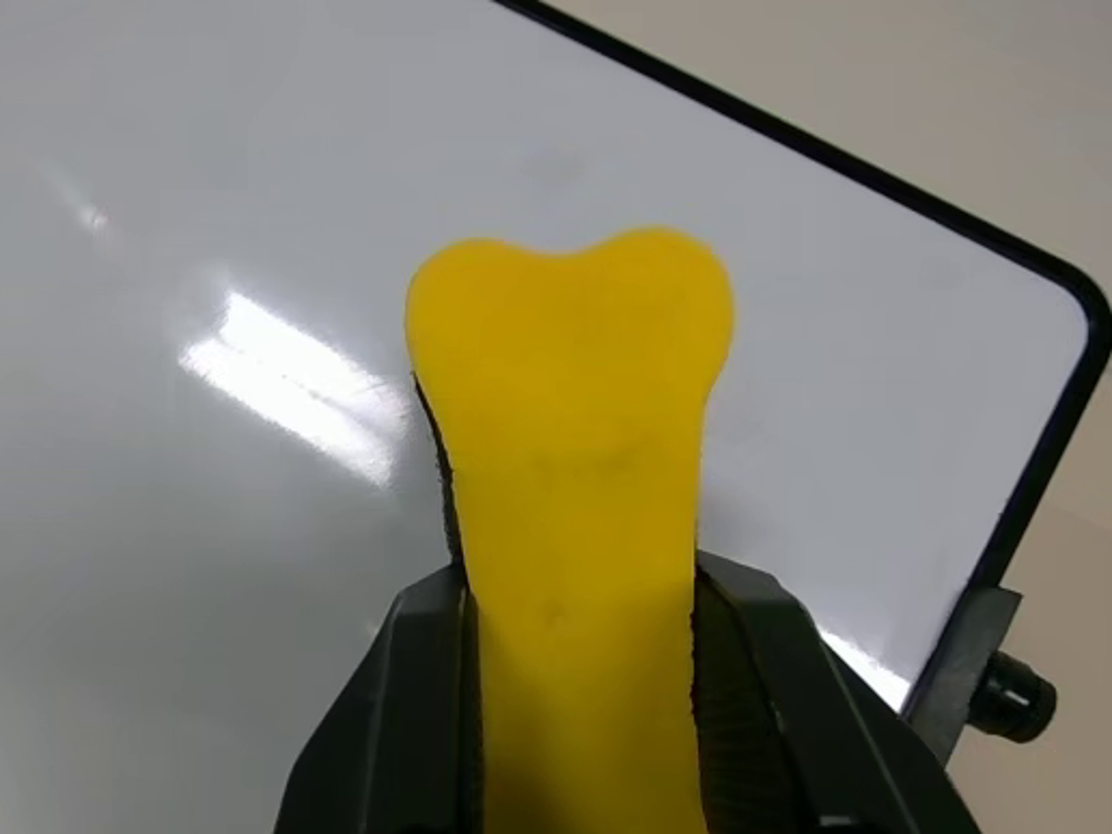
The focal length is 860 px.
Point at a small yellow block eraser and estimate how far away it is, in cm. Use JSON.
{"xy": [570, 367], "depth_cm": 9.1}
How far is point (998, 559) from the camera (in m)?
0.144
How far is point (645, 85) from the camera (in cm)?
16.0
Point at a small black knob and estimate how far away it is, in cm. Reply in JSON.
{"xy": [1013, 701], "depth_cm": 13.7}
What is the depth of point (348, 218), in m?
0.156
